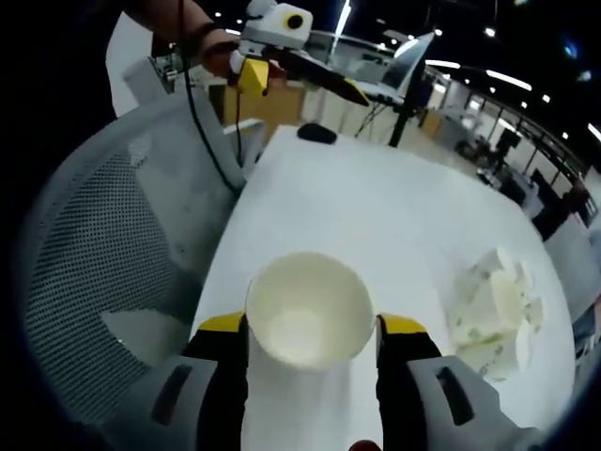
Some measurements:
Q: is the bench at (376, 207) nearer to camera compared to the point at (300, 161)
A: Yes
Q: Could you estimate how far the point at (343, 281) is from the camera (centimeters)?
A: ~11.4 cm
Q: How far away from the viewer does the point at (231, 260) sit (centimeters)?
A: ~20.4 cm
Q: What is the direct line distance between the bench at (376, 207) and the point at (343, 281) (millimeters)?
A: ~230 mm
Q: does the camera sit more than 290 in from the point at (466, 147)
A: No
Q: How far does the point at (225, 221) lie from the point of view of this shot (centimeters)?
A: ~26.3 cm
